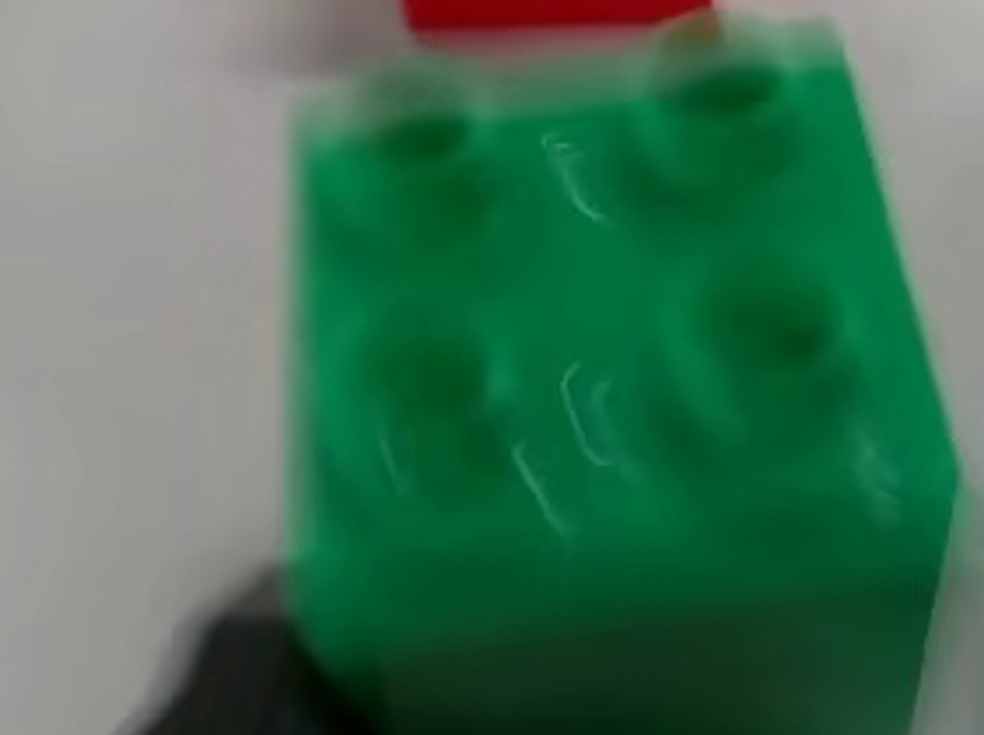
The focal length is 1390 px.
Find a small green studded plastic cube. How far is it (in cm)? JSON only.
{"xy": [625, 449], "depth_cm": 7.3}
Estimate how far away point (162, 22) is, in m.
0.13
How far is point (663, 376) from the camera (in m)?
0.07
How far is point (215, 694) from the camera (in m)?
0.08
